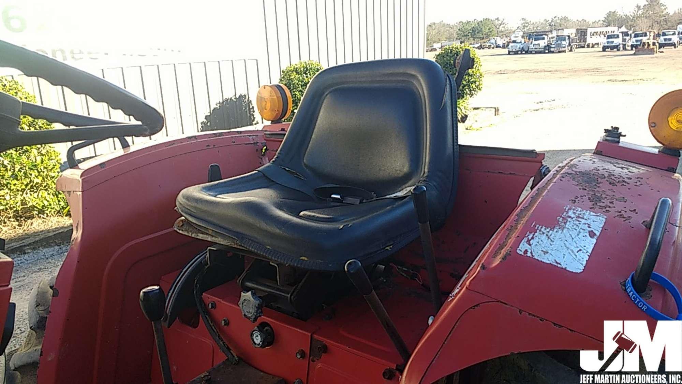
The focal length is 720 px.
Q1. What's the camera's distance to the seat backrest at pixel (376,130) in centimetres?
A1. I'd say 164 cm.

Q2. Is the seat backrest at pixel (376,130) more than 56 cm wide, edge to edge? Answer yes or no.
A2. no

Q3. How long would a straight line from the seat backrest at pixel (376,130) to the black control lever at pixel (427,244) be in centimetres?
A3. About 47 cm.

